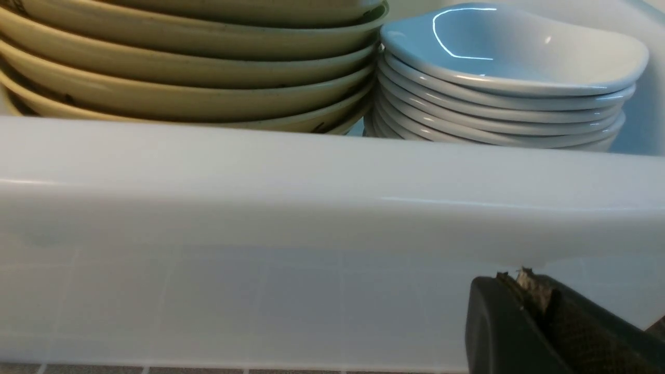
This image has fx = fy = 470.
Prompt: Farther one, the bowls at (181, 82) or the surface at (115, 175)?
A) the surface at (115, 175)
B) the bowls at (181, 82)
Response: B)

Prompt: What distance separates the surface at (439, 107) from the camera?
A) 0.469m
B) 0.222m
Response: B)

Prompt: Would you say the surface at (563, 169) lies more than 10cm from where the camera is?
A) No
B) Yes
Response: B)

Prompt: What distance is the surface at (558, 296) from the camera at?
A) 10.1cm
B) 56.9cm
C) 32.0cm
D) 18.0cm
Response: A)

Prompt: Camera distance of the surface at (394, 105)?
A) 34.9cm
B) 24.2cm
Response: B)

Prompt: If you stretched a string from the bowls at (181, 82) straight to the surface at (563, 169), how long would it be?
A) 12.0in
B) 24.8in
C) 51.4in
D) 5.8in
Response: D)

